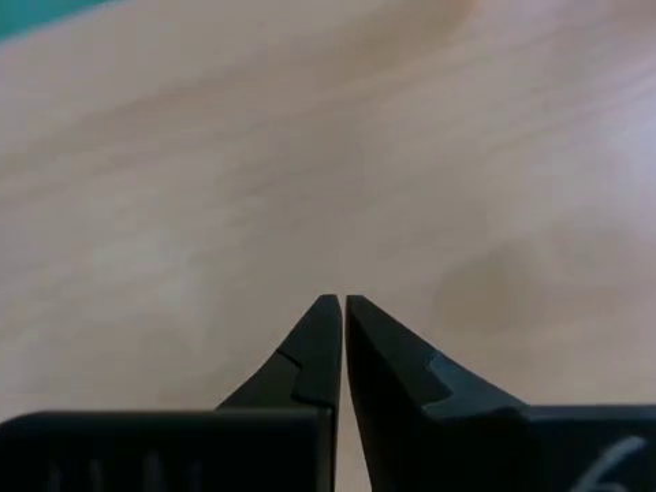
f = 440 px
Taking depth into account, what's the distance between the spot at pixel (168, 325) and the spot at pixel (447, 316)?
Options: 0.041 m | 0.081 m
0.081 m

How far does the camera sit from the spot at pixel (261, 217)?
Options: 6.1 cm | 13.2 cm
13.2 cm

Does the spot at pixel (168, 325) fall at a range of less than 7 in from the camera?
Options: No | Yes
Yes

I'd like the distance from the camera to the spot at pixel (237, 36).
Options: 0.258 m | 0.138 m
0.138 m

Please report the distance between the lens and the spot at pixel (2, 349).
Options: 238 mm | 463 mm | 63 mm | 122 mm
122 mm

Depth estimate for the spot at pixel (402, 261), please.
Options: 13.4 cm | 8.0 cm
13.4 cm

